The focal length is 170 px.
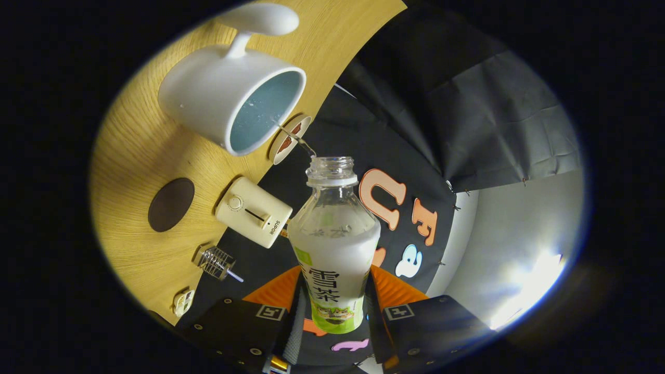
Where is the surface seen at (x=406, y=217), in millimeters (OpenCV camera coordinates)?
(396, 184, 846)

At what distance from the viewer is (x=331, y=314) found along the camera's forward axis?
0.353 feet

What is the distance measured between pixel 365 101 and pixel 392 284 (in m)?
1.064

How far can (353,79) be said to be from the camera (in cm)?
79.5

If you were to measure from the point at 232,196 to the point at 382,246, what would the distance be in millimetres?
674

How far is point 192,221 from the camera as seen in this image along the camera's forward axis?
19.7 centimetres

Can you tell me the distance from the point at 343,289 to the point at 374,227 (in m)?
0.055

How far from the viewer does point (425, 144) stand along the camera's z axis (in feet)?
3.461

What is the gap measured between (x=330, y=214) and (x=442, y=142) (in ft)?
4.098

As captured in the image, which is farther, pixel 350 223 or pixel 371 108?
pixel 371 108

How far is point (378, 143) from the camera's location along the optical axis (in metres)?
0.888

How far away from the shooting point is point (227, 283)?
41.8cm

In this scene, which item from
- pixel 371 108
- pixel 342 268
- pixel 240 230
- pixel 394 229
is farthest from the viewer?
pixel 371 108

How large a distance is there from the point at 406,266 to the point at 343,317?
2.767 feet

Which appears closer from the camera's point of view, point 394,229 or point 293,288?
point 293,288

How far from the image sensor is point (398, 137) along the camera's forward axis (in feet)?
3.286

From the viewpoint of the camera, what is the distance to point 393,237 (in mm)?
760

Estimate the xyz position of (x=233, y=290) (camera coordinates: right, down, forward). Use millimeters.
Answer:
(-356, 415, 418)

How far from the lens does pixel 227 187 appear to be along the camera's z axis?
27.0 centimetres

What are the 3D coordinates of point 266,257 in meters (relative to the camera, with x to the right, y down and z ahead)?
(-0.228, 0.273, 0.507)

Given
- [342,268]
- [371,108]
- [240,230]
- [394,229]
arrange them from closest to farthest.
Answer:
[342,268] → [240,230] → [394,229] → [371,108]

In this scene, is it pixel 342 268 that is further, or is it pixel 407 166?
pixel 407 166

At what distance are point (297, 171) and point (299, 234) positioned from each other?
1.896 feet
